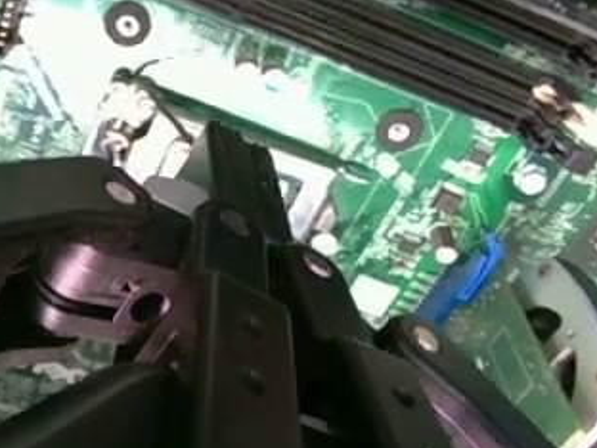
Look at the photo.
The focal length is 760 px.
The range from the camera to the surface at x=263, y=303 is 4.0 in.
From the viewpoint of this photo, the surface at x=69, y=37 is 7.3 in away.
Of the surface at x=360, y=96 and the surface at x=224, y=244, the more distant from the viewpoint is the surface at x=360, y=96.
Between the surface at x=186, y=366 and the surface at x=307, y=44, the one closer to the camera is the surface at x=186, y=366.
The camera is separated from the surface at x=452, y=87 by 7.7 in.
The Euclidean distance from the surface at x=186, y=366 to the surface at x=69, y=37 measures 5.0 in.
